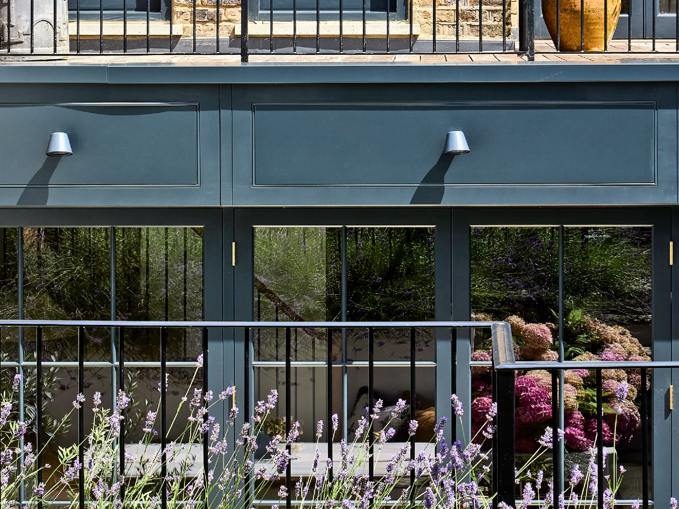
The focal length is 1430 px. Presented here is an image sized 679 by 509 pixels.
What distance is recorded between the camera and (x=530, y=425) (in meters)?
6.24

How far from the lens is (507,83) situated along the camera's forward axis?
224 inches

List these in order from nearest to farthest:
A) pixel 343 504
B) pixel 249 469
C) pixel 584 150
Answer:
pixel 343 504 < pixel 249 469 < pixel 584 150

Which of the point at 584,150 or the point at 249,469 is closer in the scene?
the point at 249,469

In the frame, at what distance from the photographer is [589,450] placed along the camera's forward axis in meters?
6.15

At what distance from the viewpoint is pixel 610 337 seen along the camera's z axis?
6.02 m

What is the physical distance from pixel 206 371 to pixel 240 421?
0.25 metres

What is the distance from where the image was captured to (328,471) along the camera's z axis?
3868mm

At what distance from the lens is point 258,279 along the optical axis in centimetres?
610

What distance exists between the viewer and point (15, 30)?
6.36 metres

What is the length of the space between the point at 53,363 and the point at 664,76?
2.86 meters

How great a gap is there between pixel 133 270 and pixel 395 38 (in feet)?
5.87

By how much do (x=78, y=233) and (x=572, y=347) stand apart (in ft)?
7.00

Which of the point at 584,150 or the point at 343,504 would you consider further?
the point at 584,150

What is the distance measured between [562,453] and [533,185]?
2.01 metres

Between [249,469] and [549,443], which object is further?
[549,443]

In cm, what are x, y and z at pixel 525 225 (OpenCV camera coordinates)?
(78, -12, 597)

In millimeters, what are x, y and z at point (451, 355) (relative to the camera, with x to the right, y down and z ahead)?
(471, 420, 6050)

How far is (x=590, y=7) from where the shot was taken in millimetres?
6586

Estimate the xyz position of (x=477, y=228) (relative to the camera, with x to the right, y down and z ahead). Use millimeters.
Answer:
(577, -106, 5982)

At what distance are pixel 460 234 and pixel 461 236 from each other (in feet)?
0.04

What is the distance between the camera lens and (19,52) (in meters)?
6.40

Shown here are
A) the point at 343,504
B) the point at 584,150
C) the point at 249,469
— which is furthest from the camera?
the point at 584,150
